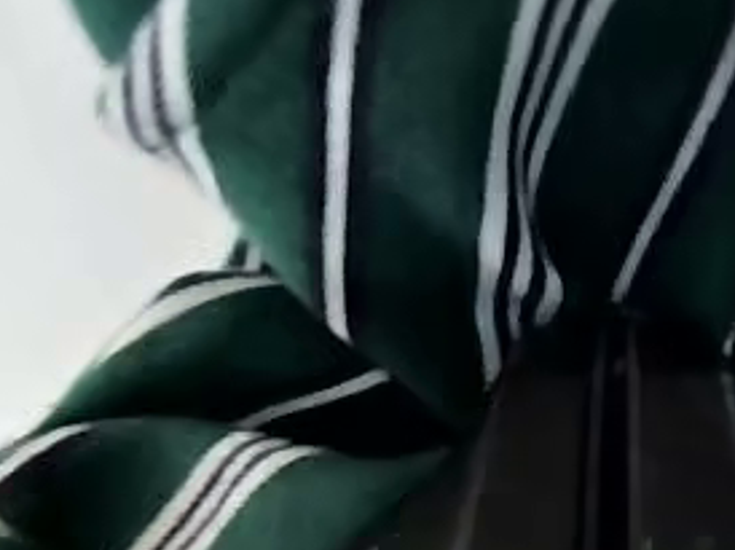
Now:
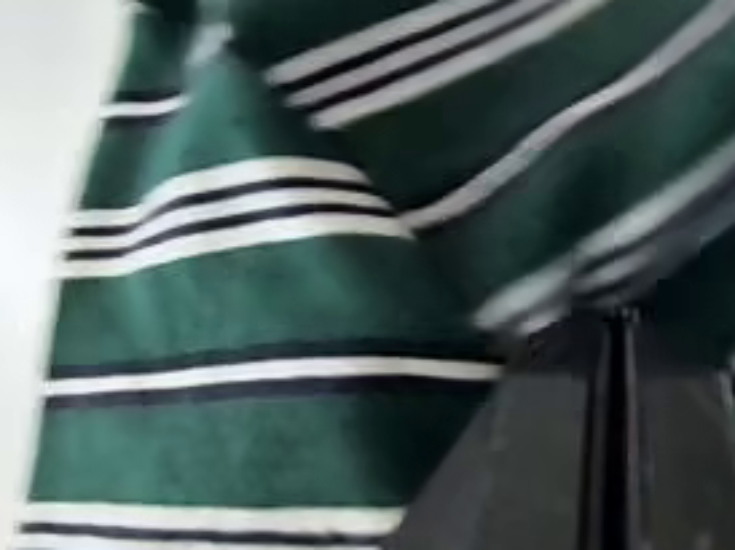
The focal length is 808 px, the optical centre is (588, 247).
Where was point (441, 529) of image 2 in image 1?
on the gripper
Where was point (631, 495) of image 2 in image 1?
on the gripper
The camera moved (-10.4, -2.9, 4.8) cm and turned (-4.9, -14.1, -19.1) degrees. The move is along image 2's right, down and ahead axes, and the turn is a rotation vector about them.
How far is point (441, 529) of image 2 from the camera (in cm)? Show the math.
Same point in image 1: it moves with the camera, so can't triangulate
Depth ~ 6.3 cm
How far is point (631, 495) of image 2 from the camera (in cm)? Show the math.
Same point in image 1: it moves with the camera, so can't triangulate
Depth ~ 6.6 cm
